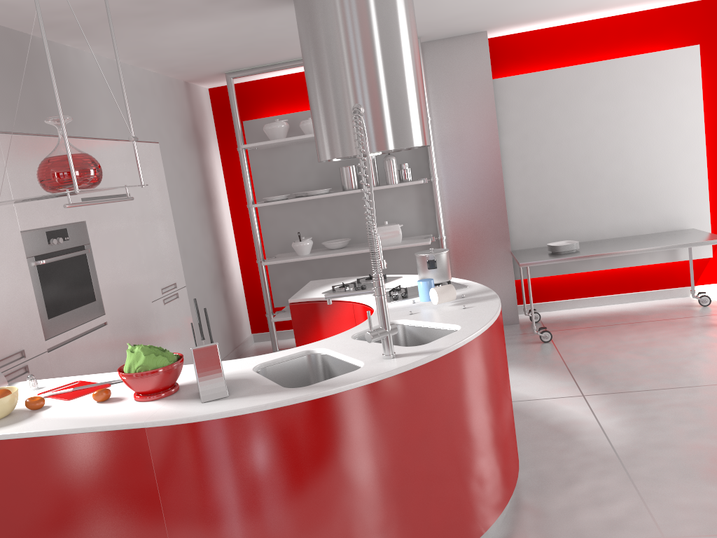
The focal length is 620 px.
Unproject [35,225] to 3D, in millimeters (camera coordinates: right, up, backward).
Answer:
(-1755, 234, -3372)

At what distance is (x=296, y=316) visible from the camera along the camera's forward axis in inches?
147

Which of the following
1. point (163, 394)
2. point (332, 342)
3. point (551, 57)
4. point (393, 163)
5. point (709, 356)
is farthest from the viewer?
point (551, 57)

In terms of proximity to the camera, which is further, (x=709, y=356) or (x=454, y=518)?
(x=709, y=356)

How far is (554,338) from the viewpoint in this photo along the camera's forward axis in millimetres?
5109

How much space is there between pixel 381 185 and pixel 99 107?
2219 millimetres

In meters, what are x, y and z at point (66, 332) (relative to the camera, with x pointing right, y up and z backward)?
(-1.66, -0.36, -3.52)

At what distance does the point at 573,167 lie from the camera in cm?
546

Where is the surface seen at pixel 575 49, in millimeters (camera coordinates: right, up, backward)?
(1952, 1971, -5575)

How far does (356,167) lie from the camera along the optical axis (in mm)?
5328

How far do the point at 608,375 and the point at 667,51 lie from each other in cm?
290

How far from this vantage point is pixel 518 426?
11.7 feet

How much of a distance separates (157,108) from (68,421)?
11.4 ft

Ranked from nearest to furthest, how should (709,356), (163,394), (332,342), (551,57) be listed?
(163,394) < (332,342) < (709,356) < (551,57)

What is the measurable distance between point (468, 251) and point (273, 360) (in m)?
3.49

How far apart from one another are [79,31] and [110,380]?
223cm

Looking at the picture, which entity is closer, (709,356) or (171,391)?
(171,391)

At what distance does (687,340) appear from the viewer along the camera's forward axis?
459cm

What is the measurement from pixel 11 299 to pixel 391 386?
2.13 m

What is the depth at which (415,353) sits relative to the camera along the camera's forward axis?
2.27 metres

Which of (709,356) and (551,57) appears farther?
(551,57)

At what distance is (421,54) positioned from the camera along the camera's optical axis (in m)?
5.17

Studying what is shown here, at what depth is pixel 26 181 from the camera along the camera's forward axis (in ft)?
11.0
